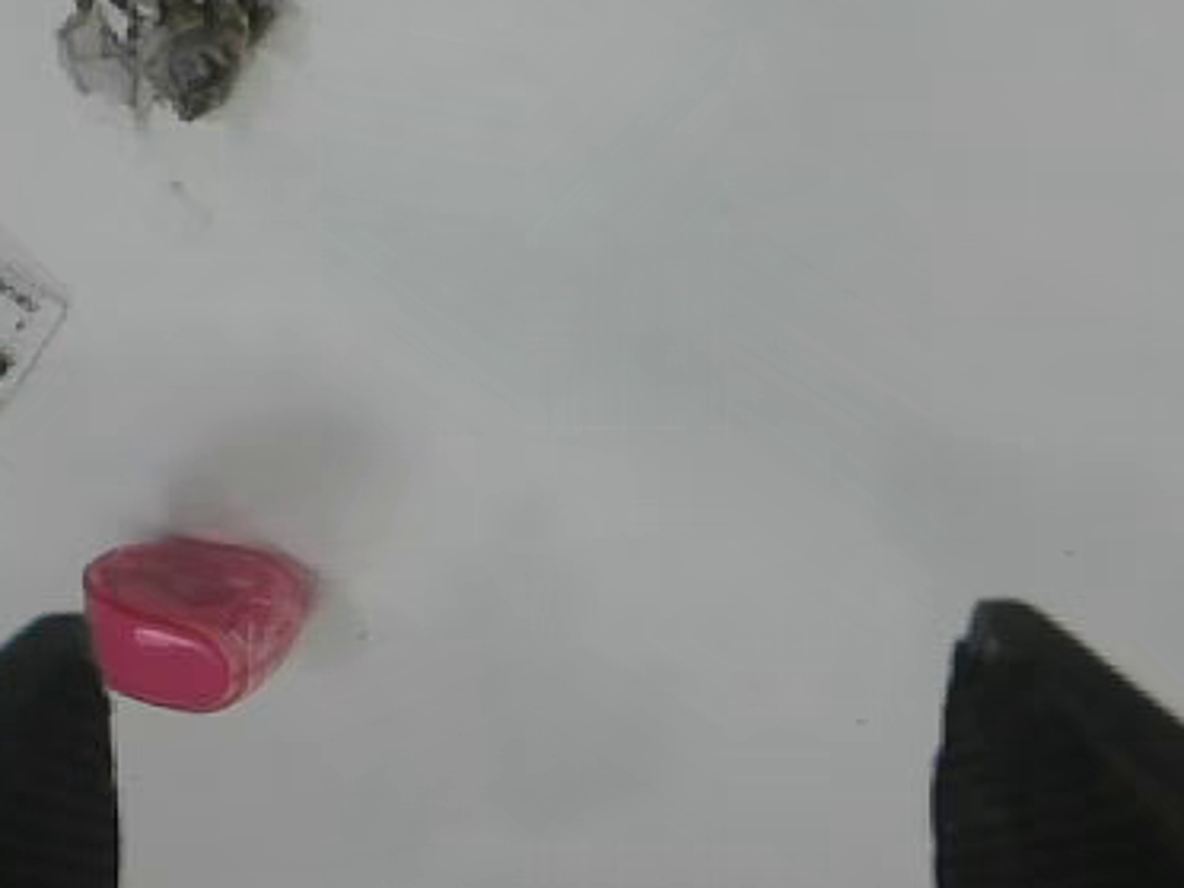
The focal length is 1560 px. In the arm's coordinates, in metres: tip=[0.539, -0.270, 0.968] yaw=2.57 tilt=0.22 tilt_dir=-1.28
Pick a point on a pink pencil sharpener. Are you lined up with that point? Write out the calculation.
Pink pencil sharpener: pixel (192, 619)
Going straight down, the gripper lands at: (661, 199)
Error right in the image ≈ -0.082 m
Error up in the image ≈ -0.073 m
Image right, in the arm's axes = (cos(yaw), sin(yaw)) = (cos(2.57), sin(2.57)) = (-0.841, 0.541)
Image up, in the arm's axes = (-sin(yaw), cos(yaw)) = (-0.541, -0.841)
Move = error right · image right + error up · image up = -0.082 · (-0.841, 0.541) + (-0.073) · (-0.541, -0.841) = (0.108, 0.017) m
Goal = tip + move = (0.539, -0.270) + (0.108, 0.017) = (0.647, -0.253) m
Length of the move = √(0.108² + 0.017²) = 0.109 m
Lined up (within 0.02 m)? 0.109 ≥ 0.02, so no
